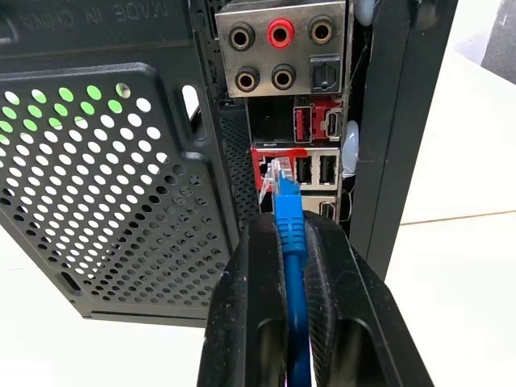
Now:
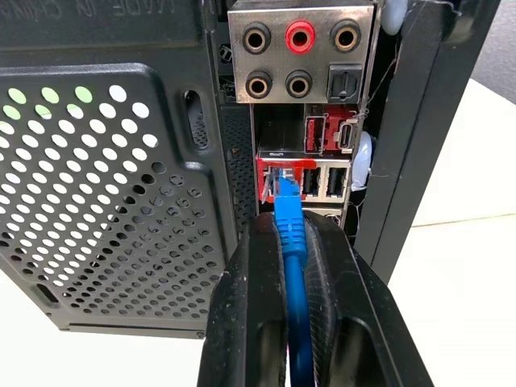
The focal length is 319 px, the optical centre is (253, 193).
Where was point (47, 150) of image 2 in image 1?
[65, 144]
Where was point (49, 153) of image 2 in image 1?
[67, 147]
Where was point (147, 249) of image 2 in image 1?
[156, 237]
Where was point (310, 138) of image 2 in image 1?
[298, 127]
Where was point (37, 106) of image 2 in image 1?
[56, 105]
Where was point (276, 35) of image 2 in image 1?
[259, 33]
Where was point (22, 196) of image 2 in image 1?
[46, 188]
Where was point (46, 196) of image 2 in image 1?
[66, 187]
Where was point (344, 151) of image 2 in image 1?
[332, 139]
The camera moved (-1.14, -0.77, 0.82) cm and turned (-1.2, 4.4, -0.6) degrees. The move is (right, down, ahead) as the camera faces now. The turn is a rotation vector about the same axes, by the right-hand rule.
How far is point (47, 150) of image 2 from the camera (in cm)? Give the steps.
Same point in image 1: (65, 144)
Lens distortion: small
Without the rotation = (65, 144) rotated by (1.2, -4.4, 0.6) degrees = (30, 132)
Disparity in y = 132 - 150 = -18 px
Pixels from centre = 132 - 193 = -61 px
Depth = (focal length * move down - pixels from centre * move ahead) / disparity = (319 * (-0.77) - (-61) * 0.82) / (-18) = (-245.63 - (-50.02)) / (-18) = -195.61 / (-18) = 10.9 cm
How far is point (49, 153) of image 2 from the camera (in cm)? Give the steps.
Same point in image 1: (67, 147)
Lens distortion: small
Without the rotation = (67, 147) rotated by (1.2, -4.4, 0.6) degrees = (32, 135)
Disparity in y = 135 - 153 = -18 px
Pixels from centre = 135 - 193 = -58 px
Depth = (focal length * move down - pixels from centre * move ahead) / disparity = (319 * (-0.77) - (-58) * 0.82) / (-18) = (-245.63 - (-47.56)) / (-18) = -198.07 / (-18) = 11.0 cm
